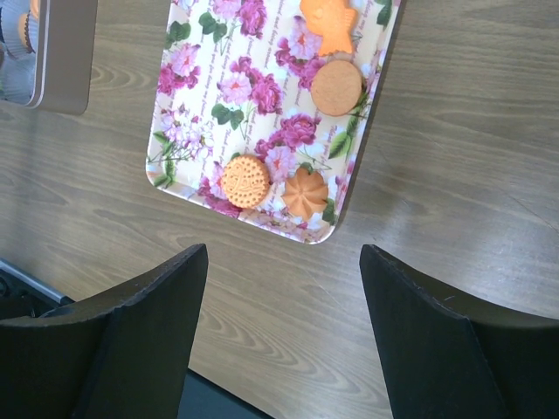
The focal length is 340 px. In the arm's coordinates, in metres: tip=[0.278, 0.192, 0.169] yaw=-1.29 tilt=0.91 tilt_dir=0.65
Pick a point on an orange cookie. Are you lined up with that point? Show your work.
Orange cookie: at (245, 181)
Where the gripper would land if lowered straight down: (359, 222)
Error right in the picture ≈ -0.100 m
Error up in the picture ≈ 0.035 m
Picture right, in the arm's axes = (cos(yaw), sin(yaw)) = (cos(-1.29), sin(-1.29)) = (0.277, -0.961)
Picture up, in the arm's axes = (-sin(yaw), cos(yaw)) = (0.961, 0.277)
Move = error right × picture right + error up × picture up = -0.100 × (0.277, -0.961) + 0.035 × (0.961, 0.277) = (0.006, 0.106) m
Goal = tip + move = (0.278, 0.192) + (0.006, 0.106) = (0.284, 0.298) m
Distance to move = √(0.006² + 0.106²) = 0.106 m
Lined up (within 0.02 m)? 0.106 ≥ 0.02, so no
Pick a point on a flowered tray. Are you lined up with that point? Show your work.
Flowered tray: at (241, 61)
Where the gripper would land if lowered straight down: (359, 222)
Error right in the picture ≈ -0.106 m
Error up in the picture ≈ 0.145 m
Picture right, in the arm's axes = (cos(yaw), sin(yaw)) = (cos(-1.29), sin(-1.29)) = (0.277, -0.961)
Picture up, in the arm's axes = (-sin(yaw), cos(yaw)) = (0.961, 0.277)
Move = error right × picture right + error up × picture up = -0.106 × (0.277, -0.961) + 0.145 × (0.961, 0.277) = (0.110, 0.142) m
Goal = tip + move = (0.278, 0.192) + (0.110, 0.142) = (0.388, 0.334) m
Distance to move = √(0.110² + 0.142²) = 0.180 m
Lined up (within 0.02 m)? 0.180 ≥ 0.02, so no
